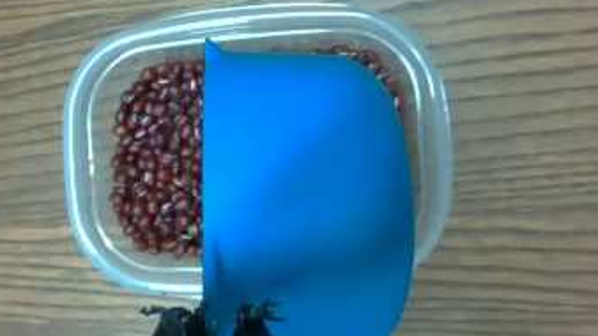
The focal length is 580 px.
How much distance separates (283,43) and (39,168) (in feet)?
0.54

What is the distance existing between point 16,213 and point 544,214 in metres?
0.28

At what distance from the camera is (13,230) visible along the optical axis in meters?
0.32

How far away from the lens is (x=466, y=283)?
30.5 cm

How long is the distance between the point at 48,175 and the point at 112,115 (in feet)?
0.27

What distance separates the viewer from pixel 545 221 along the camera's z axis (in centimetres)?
30.2

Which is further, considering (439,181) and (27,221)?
(27,221)

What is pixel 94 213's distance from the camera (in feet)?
0.80

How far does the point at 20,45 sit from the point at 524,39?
0.27m

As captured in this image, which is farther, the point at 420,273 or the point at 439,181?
the point at 420,273

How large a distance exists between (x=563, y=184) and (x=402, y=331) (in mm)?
108

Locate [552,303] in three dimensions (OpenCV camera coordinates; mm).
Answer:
(123, 66, 304)

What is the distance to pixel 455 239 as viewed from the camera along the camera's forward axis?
305 mm

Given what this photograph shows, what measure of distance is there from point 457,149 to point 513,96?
0.125ft

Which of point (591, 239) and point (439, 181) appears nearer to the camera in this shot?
point (439, 181)

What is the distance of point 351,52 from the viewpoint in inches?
10.04

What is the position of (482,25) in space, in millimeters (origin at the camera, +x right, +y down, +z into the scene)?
(92, -73, 299)

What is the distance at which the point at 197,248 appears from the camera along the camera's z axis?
25.7cm

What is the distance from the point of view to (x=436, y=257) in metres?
0.30

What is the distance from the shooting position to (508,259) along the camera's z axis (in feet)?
1.00

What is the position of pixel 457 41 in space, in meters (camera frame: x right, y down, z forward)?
(0.079, -0.065, 0.300)
